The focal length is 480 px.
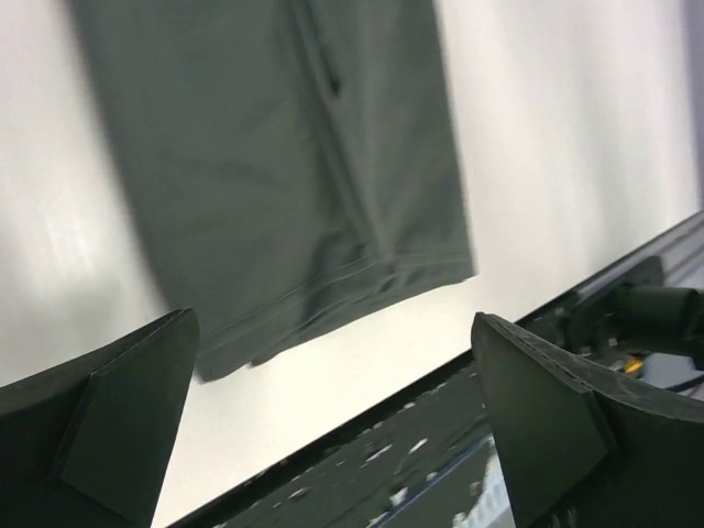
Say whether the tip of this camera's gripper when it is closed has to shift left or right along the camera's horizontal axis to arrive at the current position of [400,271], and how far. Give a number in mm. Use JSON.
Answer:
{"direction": "right", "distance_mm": 37}

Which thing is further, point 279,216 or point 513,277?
point 513,277

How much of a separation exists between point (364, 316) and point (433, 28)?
0.197 meters

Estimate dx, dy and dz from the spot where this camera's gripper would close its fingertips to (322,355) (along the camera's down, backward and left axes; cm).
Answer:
(3.4, -12.2, 1.0)

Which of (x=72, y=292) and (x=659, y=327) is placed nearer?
(x=72, y=292)

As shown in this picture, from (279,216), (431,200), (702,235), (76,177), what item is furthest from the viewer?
(702,235)

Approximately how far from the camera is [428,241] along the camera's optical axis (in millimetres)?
311

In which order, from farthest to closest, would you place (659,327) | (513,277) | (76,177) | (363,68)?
(659,327) → (513,277) → (363,68) → (76,177)

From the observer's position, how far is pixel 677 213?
0.563m

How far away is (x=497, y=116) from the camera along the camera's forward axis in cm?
36.2

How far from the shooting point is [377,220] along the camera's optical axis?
287 mm

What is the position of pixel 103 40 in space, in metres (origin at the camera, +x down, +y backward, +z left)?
(-0.096, -0.199, 0.106)

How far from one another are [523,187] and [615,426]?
0.333 m

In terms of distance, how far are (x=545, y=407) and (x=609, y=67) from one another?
475 mm

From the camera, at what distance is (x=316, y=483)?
26.9 cm

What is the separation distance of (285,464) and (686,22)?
0.669 m

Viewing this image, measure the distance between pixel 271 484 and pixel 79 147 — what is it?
0.626 feet

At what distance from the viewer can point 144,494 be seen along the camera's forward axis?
4.35 inches

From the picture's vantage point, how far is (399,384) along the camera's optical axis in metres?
0.307

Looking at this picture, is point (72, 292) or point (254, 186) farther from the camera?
point (254, 186)

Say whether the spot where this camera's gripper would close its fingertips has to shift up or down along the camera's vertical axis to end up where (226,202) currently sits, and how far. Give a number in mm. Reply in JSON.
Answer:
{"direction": "up", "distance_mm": 49}

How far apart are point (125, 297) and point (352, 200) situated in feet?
0.432

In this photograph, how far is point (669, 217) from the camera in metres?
0.549

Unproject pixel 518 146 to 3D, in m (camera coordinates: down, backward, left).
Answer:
(-0.093, -0.377, -0.132)

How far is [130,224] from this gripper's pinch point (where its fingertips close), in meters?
0.115

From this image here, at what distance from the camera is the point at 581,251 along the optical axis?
0.437 m

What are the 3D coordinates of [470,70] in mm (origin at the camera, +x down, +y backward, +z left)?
(-139, -342, -85)
